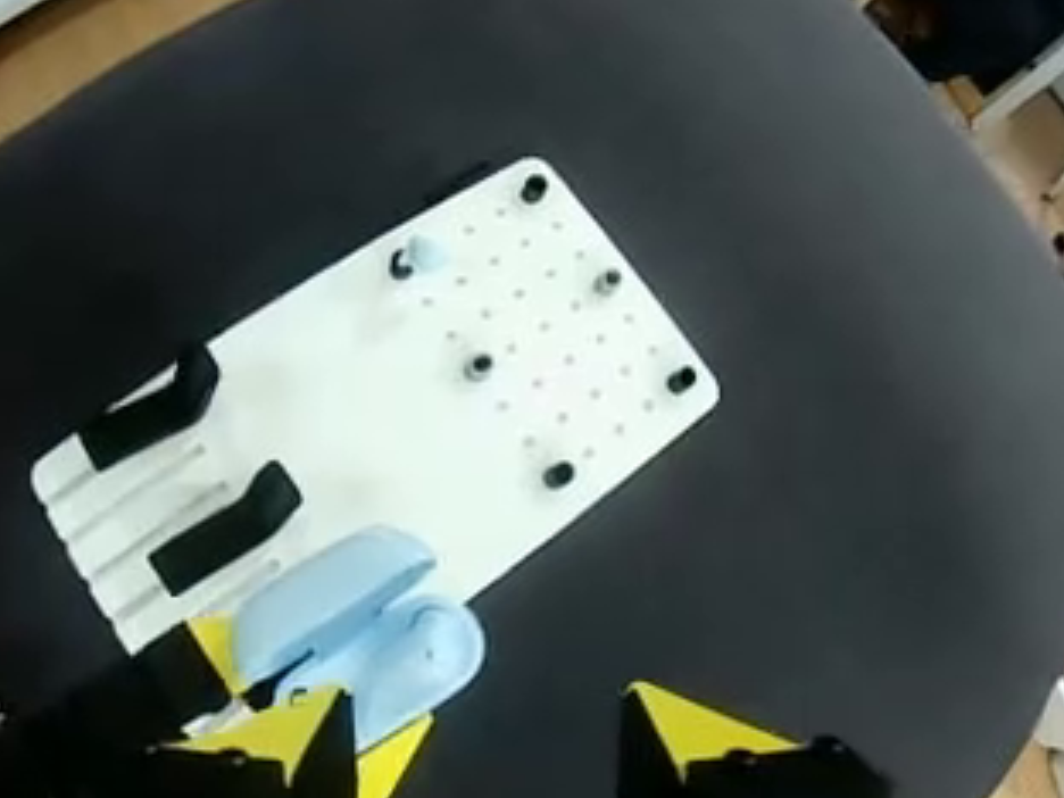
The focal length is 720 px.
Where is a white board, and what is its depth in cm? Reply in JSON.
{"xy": [342, 383], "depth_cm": 31.2}
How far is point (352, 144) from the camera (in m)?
0.346
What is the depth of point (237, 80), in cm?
34.1
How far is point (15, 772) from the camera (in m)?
0.124
